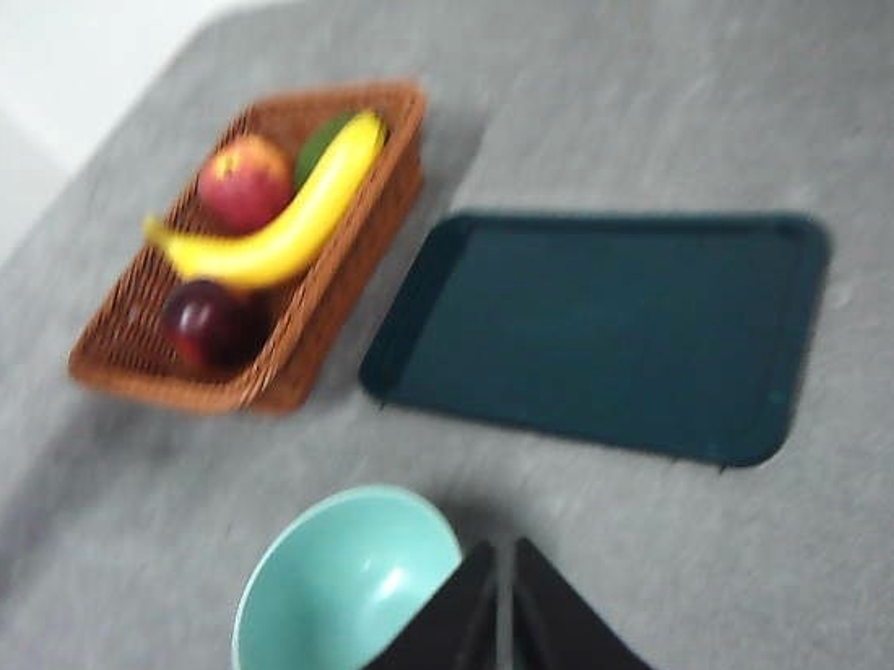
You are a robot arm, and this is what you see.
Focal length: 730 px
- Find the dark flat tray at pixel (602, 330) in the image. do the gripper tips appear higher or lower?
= Lower.
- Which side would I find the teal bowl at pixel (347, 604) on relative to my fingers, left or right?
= left
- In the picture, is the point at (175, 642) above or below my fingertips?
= Below.
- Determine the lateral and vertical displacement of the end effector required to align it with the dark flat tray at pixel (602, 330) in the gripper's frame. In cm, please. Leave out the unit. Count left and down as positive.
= [-6.0, 5.3]
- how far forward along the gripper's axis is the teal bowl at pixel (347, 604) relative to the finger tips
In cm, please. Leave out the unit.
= 21.4
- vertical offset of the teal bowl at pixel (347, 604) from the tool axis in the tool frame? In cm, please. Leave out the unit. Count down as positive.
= 17.3
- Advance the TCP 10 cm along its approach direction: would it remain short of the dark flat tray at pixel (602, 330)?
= Yes.
